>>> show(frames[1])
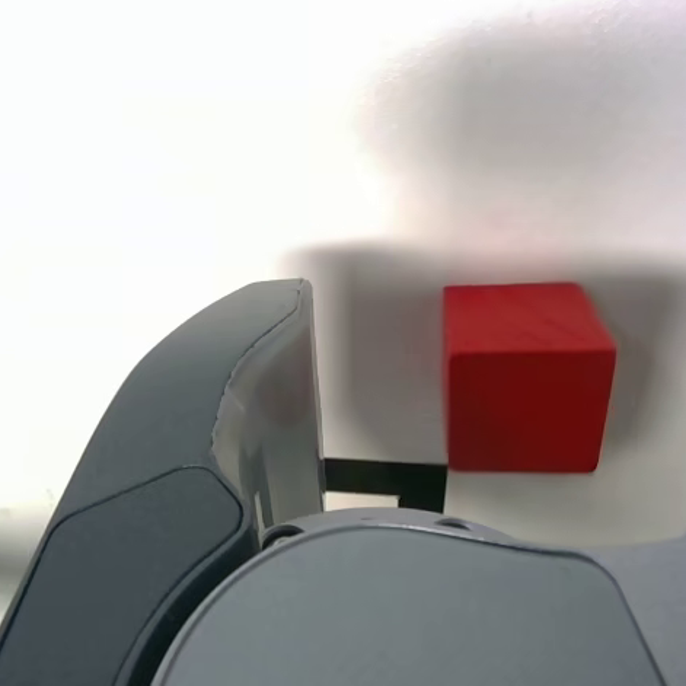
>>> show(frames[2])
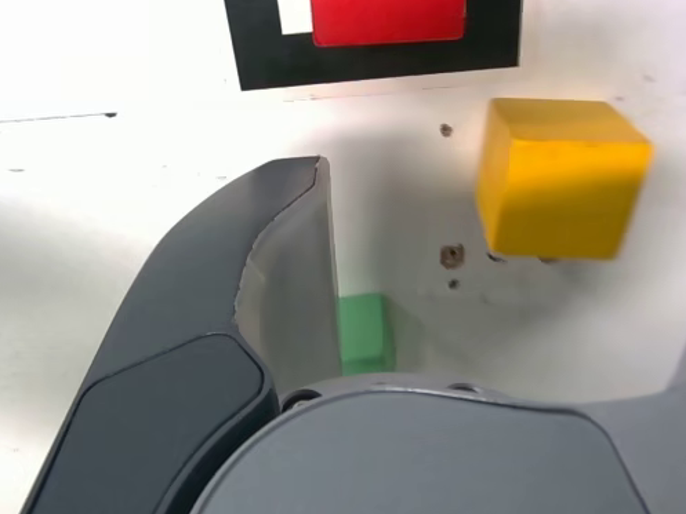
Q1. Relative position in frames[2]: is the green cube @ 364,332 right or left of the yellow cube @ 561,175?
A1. left

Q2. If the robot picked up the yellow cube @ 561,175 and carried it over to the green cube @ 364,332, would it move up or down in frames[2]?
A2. down

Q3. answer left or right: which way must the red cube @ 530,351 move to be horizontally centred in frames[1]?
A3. left

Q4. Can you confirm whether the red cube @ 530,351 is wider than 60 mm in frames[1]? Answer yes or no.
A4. no

